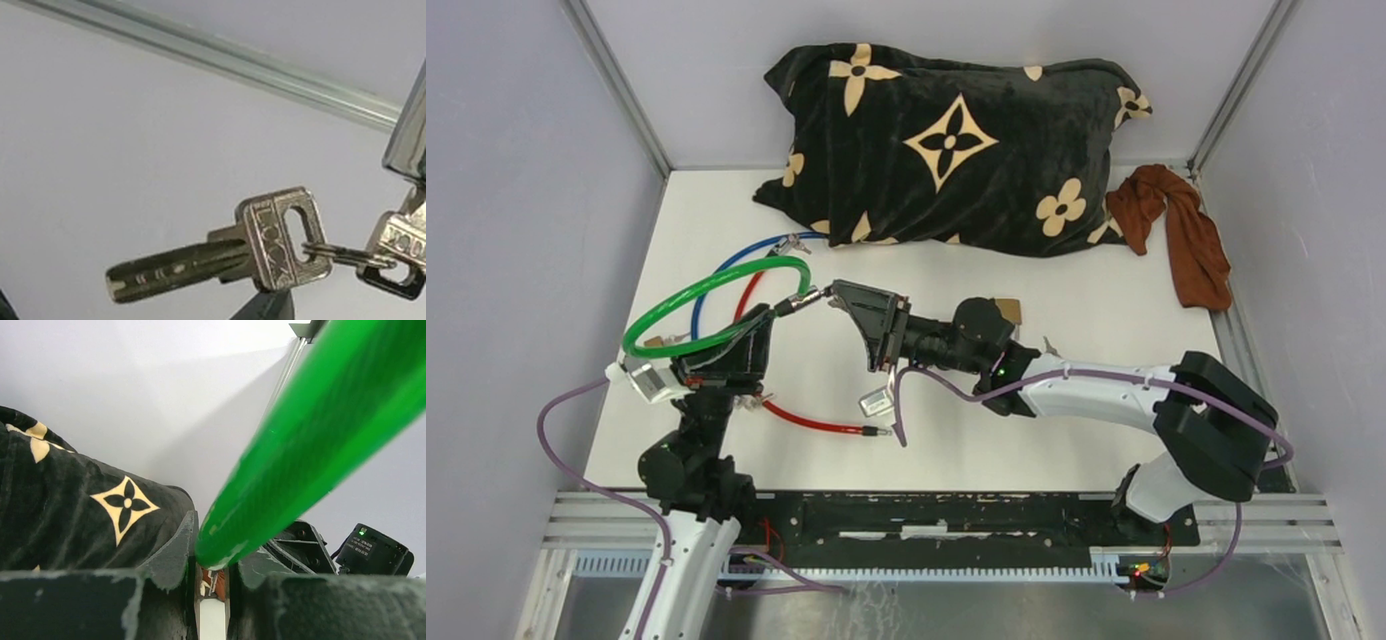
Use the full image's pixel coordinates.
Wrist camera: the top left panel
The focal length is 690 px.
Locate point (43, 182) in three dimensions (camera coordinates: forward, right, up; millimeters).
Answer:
(722, -157, -24)

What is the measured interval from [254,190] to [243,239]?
2.212 feet

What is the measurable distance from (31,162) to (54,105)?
0.069 meters

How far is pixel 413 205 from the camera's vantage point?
0.428 ft

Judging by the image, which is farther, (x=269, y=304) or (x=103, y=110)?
(x=103, y=110)

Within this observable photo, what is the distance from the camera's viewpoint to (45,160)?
732 mm

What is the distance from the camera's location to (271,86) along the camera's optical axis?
857 millimetres

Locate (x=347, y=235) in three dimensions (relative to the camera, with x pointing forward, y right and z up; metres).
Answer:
(0.812, 0.162, -0.090)

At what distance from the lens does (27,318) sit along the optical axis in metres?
0.662

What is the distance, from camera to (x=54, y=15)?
80.2cm

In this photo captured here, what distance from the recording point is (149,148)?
776 mm

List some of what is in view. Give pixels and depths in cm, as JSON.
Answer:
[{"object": "key", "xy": [405, 250], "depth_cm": 12.9}]

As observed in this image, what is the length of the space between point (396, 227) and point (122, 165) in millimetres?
640

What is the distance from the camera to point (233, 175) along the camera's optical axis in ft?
2.609

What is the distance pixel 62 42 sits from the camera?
2.609ft
